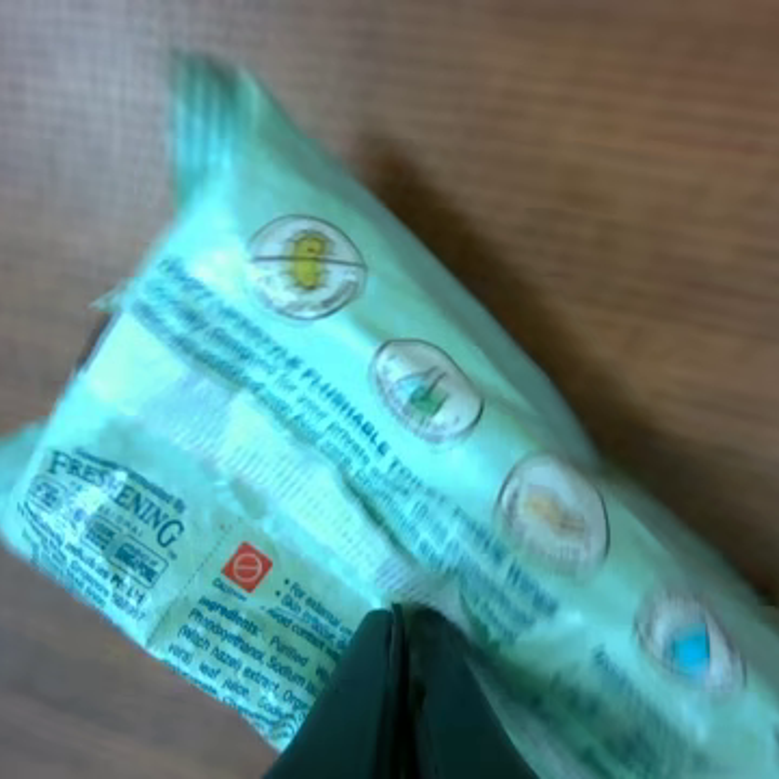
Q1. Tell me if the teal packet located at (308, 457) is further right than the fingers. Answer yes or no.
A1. No.

